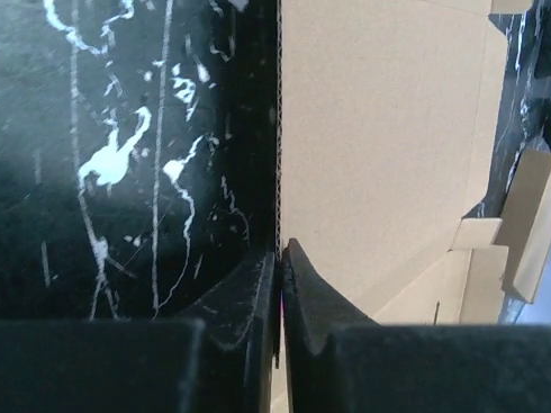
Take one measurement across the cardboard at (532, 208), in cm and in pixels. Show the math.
Actual size ≈ 13.8 cm
Edge pixels: (507, 291), (549, 155)
Apparent size = √((549 − 507)² + (291 − 155)²) = 142 px
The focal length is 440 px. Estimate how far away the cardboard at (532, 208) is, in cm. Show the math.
Depth = focal length × actual size ÷ apparent size = 440 × 13.8 ÷ 142 = 42.8 cm
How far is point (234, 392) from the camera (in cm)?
5.1
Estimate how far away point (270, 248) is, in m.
0.134
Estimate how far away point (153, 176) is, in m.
0.112
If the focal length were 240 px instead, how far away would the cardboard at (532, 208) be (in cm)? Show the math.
Depth = focal length × actual size ÷ apparent size = 240 × 13.8 ÷ 142 = 23.3 cm
